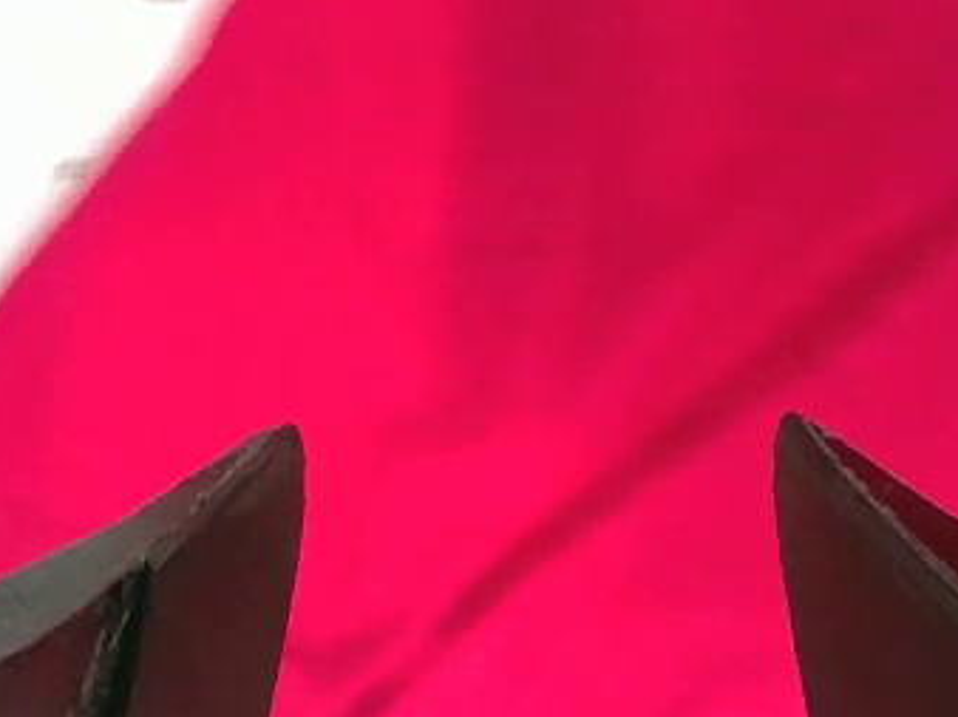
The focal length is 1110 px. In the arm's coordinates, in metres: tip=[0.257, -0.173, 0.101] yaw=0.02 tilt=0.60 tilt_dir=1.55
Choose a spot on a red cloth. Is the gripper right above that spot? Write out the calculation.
Red cloth: at (885, 35)
Where the gripper would land: (526, 291)
Error right in the picture ≈ 0.070 m
Error up in the picture ≈ 0.052 m
Picture right, in the arm's axes = (cos(yaw), sin(yaw)) = (cos(0.02), sin(0.02)) = (1.000, 0.020)
Picture up, in the arm's axes = (-sin(yaw), cos(yaw)) = (-0.020, 1.000)
Move = error right · picture right + error up · picture up = 0.070 · (1.000, 0.020) + 0.052 · (-0.020, 1.000) = (0.069, 0.053) m
Goal = tip + move = (0.257, -0.173) + (0.069, 0.053) = (0.326, -0.120) m
Distance to move = √(0.069² + 0.053²) = 0.087 m
Lined up (within 0.02 m)? 0.087 ≥ 0.02, so no
